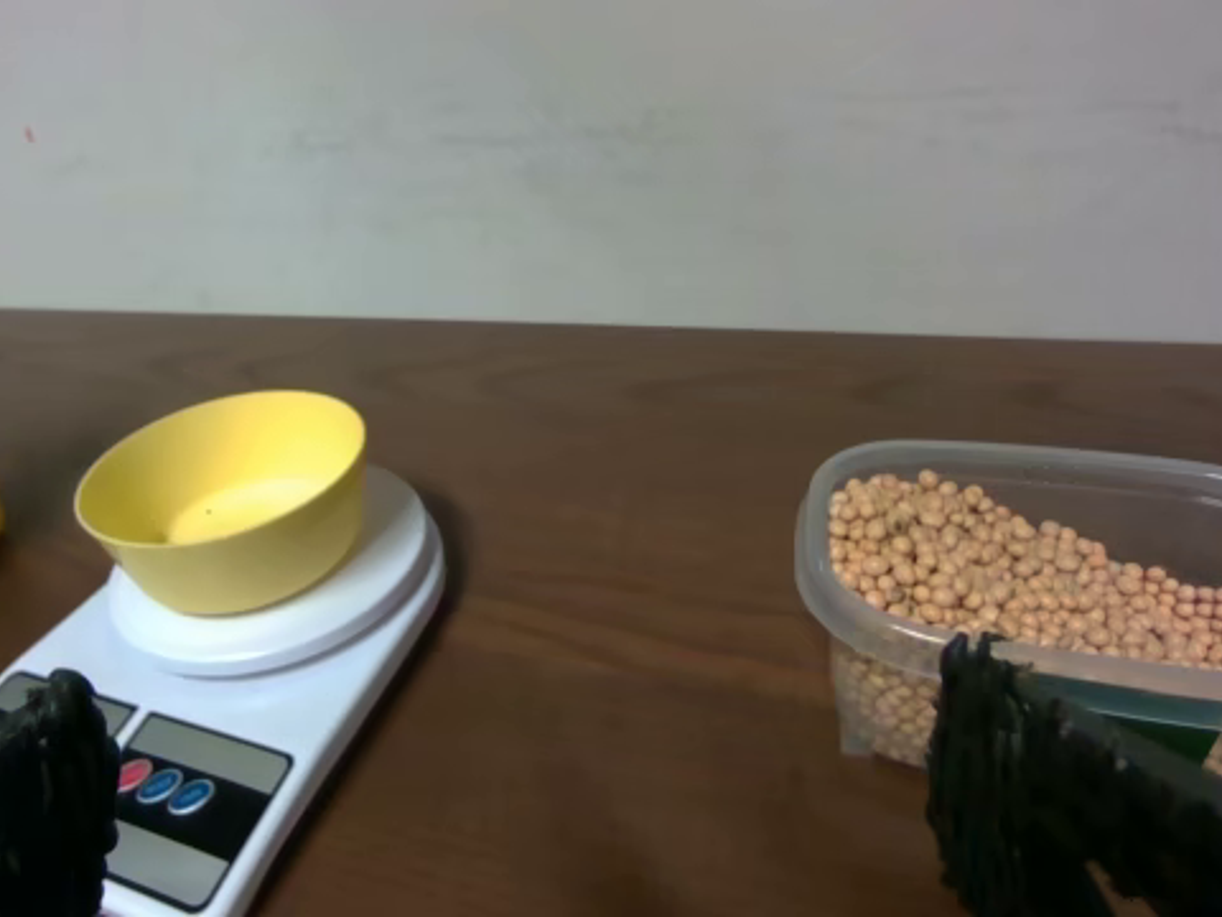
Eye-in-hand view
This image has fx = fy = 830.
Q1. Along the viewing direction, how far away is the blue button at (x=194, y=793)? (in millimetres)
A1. ~275 mm

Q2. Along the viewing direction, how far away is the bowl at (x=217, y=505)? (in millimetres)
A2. ~379 mm

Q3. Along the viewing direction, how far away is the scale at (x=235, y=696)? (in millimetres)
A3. ~308 mm

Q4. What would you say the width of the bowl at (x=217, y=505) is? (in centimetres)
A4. ~9.9 cm

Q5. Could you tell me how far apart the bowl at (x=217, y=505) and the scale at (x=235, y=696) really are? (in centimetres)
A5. ~10.2 cm

